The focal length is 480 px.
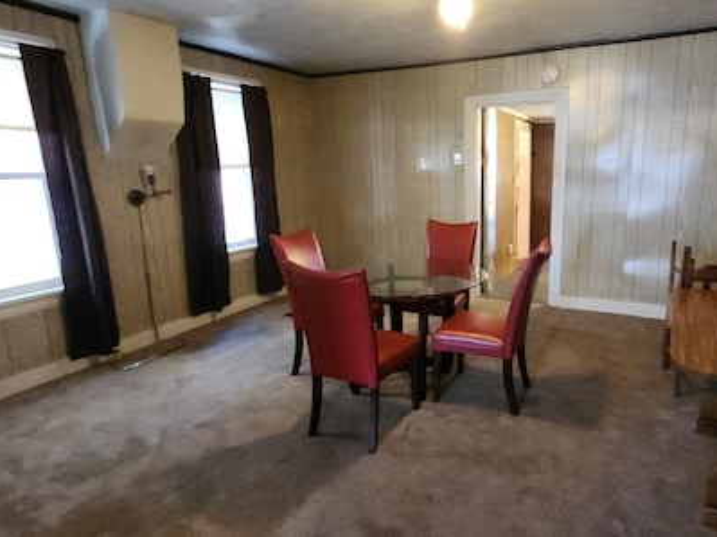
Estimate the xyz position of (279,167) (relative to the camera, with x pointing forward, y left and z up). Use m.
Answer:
(4.99, 0.75, 1.02)

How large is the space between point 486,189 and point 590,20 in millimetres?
1822

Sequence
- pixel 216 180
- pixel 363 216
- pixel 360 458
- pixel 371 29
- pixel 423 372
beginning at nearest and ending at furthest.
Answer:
1. pixel 360 458
2. pixel 423 372
3. pixel 371 29
4. pixel 216 180
5. pixel 363 216

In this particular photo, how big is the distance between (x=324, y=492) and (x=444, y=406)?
2.85 feet

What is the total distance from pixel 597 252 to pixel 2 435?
166 inches

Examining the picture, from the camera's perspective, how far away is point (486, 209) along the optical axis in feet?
15.3

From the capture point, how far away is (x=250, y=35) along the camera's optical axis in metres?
3.69

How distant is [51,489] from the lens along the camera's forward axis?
2.24 m

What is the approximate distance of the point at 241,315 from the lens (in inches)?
180

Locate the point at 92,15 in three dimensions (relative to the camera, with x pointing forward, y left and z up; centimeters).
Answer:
(328, 163, 159)

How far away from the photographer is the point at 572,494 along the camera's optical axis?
1.82 meters

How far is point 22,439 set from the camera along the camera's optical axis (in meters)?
2.68

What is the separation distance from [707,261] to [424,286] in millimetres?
2512

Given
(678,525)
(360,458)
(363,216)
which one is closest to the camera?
(678,525)

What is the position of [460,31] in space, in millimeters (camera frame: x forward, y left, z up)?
(3390, -762, 1721)

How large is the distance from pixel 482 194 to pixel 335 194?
1.71m

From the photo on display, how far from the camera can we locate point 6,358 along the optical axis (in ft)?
10.6

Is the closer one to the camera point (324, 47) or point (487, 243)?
point (324, 47)

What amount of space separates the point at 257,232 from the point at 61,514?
2.98 meters

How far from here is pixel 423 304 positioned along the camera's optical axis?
252 centimetres

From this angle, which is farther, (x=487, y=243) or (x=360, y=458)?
(x=487, y=243)

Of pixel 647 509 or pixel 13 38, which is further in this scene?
pixel 13 38

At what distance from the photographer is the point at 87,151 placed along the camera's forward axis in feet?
11.4
